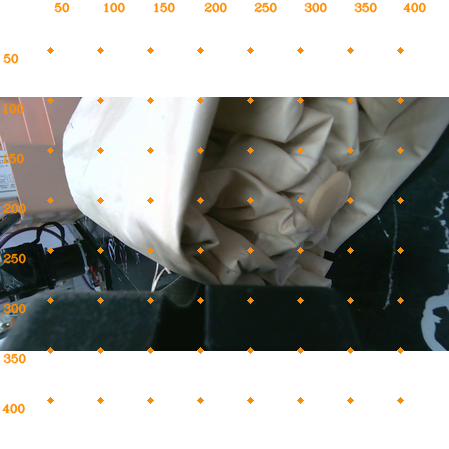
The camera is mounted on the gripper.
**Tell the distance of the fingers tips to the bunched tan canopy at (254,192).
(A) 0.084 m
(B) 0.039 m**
(A)

